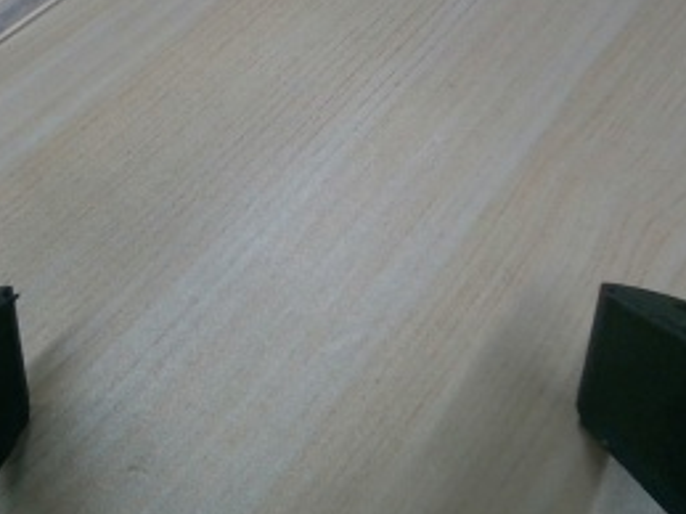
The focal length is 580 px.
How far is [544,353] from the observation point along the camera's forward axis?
11.0cm

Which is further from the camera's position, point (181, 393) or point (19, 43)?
point (19, 43)

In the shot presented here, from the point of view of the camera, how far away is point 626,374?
0.083 meters

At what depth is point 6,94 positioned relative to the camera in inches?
4.82

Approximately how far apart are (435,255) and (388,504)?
0.048 meters

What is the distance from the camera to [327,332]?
106mm

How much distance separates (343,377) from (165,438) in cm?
3.2

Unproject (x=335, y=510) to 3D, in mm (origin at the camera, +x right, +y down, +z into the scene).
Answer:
(-2, 40, 92)

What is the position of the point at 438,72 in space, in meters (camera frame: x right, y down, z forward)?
(0.022, -0.044, 0.142)

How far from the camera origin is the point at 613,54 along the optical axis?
0.152m

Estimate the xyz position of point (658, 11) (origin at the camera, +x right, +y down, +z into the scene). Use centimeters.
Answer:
(8.0, -6.3, 16.2)

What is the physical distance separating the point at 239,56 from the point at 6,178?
61 millimetres

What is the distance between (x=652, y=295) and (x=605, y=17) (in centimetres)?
10.2

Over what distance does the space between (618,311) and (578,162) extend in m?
0.059

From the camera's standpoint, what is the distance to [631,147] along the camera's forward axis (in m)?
0.138

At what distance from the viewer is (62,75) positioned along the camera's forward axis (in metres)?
0.127

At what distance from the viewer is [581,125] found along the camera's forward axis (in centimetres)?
13.9

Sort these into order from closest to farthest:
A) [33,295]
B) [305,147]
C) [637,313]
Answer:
[637,313] < [33,295] < [305,147]

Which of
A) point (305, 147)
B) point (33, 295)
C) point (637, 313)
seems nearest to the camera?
point (637, 313)

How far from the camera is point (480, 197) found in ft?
0.412

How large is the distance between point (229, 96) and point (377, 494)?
0.294ft

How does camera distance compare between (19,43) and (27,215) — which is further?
(19,43)

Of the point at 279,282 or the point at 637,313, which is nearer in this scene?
the point at 637,313
